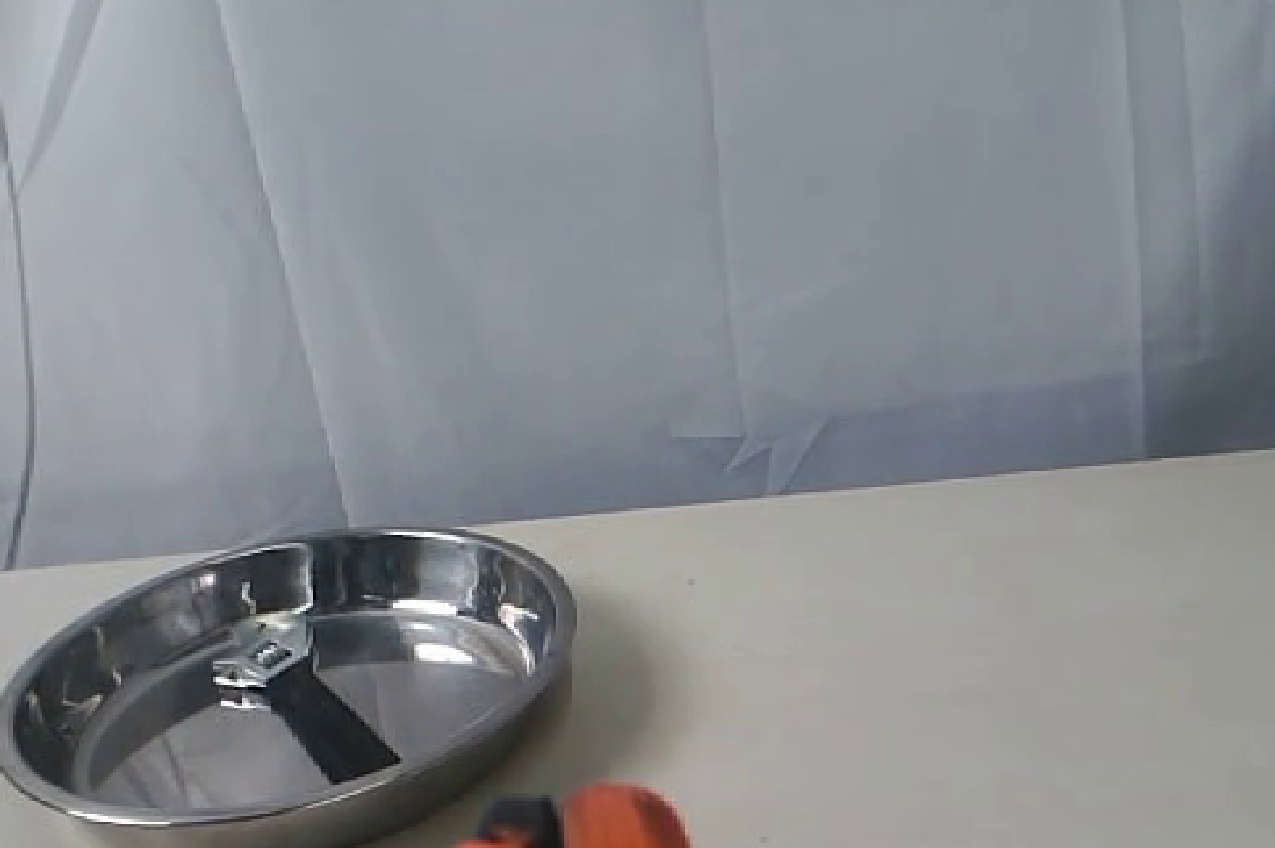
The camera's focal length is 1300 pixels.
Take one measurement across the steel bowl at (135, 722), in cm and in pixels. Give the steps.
True size ≈ 21.6 cm
Edge pixels: (3, 771), (572, 628)
Apparent size = √((572 - 3)² + (771 - 628)²) = 587 px
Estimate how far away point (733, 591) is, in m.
0.611
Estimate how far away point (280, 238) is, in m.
0.715
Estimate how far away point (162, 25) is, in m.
0.666
